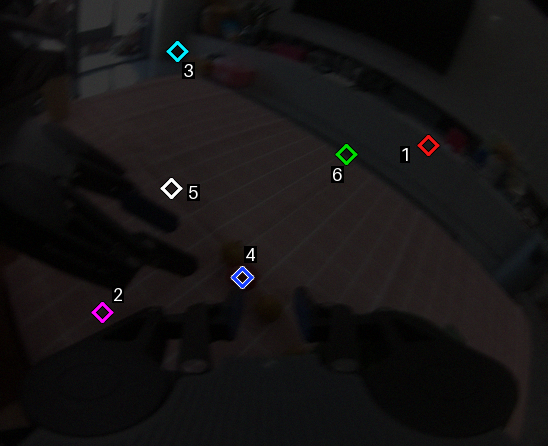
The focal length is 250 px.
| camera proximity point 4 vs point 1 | point 4 |
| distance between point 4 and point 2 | 14cm |
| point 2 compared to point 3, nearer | point 2 |
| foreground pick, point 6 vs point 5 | point 5 |
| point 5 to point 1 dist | 147cm |
